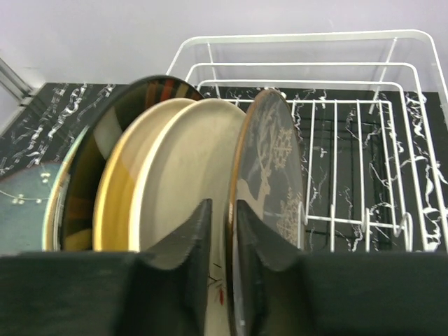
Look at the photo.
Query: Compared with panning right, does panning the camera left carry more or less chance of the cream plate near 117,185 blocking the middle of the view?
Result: More.
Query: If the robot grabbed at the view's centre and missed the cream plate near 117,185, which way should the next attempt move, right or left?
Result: Left.
